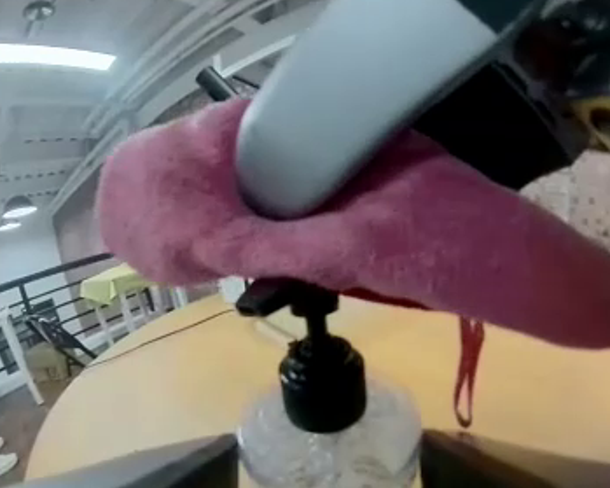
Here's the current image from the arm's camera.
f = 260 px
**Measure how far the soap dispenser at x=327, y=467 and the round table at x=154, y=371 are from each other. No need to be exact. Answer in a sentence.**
A straight line from the soap dispenser at x=327, y=467 to the round table at x=154, y=371 would be 0.37 metres long.

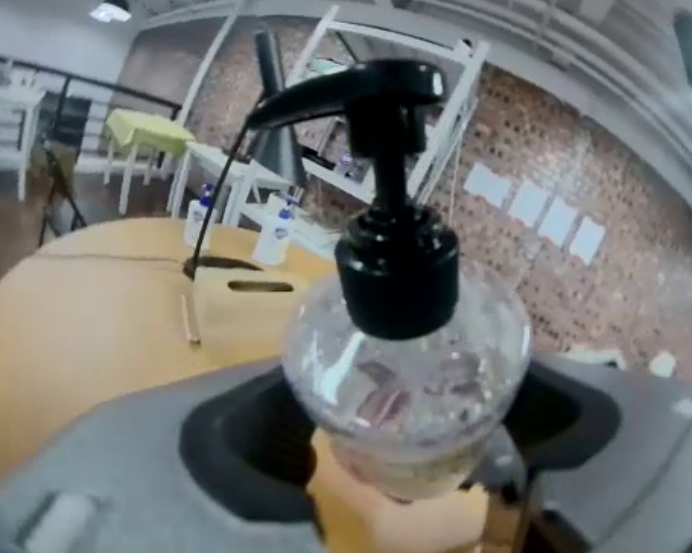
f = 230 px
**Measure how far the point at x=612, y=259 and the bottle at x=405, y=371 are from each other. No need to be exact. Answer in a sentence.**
A straight line from the point at x=612, y=259 to the bottle at x=405, y=371 would be 2.08 metres long.

